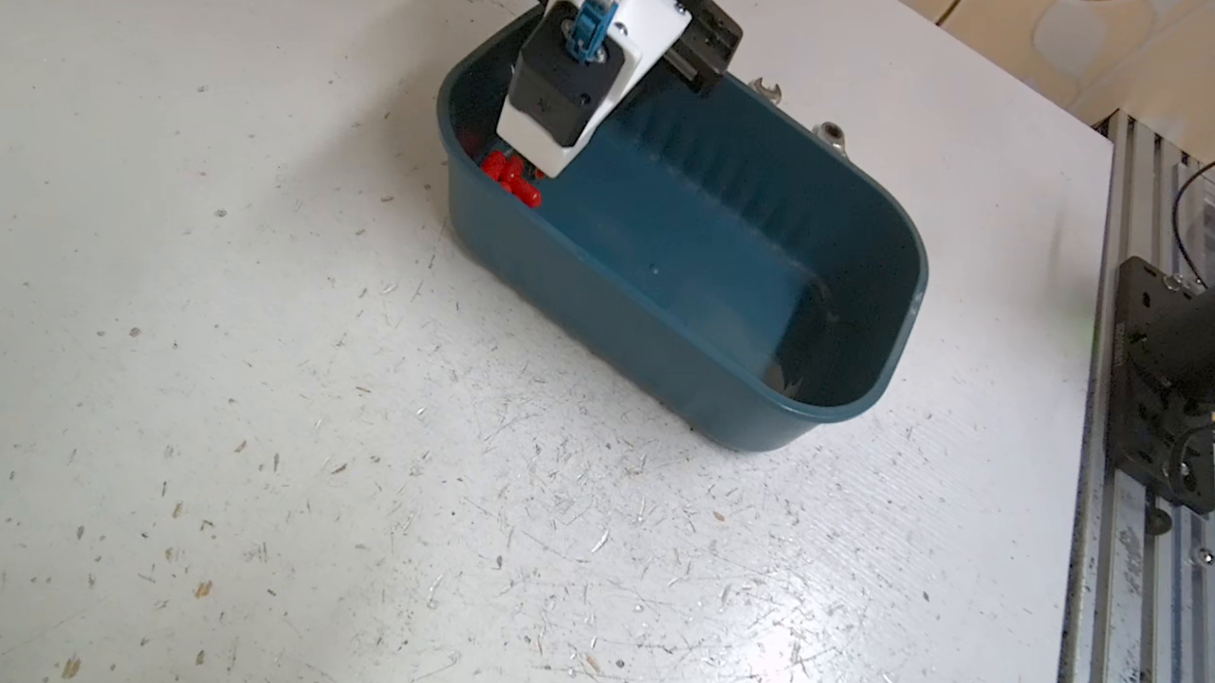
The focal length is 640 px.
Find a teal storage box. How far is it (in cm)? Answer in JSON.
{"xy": [711, 247], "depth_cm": 38.3}
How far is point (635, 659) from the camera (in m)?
0.27
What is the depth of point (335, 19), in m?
0.38
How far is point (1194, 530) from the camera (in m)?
0.39
